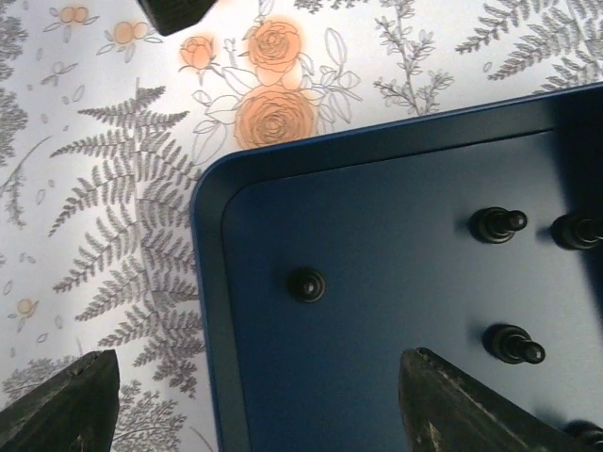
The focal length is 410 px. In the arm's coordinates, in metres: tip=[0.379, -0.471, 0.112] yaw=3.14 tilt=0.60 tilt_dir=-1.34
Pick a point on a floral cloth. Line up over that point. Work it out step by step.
Floral cloth: at (43, 118)
Spot straight below the gripper: (289, 328)
Error right in the image ≈ -0.131 m
Error up in the image ≈ 0.111 m
Image right, in the arm's axes = (cos(yaw), sin(yaw)) = (cos(3.14), sin(3.14)) = (-1.000, 0.002)
Image up, in the arm's axes = (-sin(yaw), cos(yaw)) = (-0.002, -1.000)
Move = error right × image right + error up × image up = -0.131 × (-1.000, 0.002) + 0.111 × (-0.002, -1.000) = (0.131, -0.111) m
New position = tip + move = (0.379, -0.471) + (0.131, -0.111) = (0.510, -0.582) m
Distance to move = √(0.131² + (-0.111)²) = 0.172 m
Lined up already (within 0.02 m)? 0.172 ≥ 0.02, so no
